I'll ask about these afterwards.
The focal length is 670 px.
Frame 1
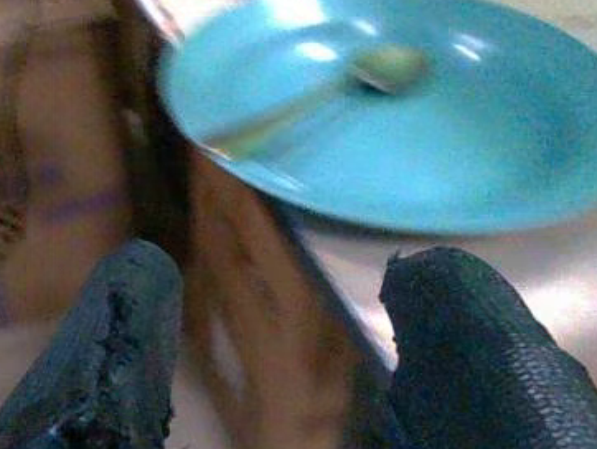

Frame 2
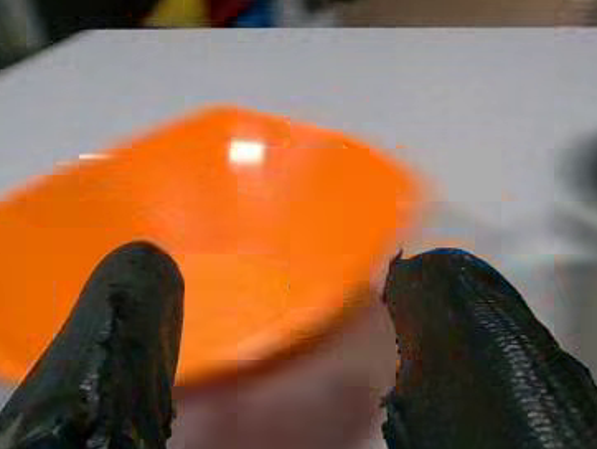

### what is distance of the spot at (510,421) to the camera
2.6 in

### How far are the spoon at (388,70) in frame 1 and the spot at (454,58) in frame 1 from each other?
2.0 in

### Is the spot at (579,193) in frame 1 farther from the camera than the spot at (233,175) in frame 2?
nope

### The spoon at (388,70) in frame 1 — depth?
14.2 in

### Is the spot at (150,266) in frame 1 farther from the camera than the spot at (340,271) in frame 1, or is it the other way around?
the spot at (340,271) in frame 1

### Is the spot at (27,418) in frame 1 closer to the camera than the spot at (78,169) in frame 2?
yep

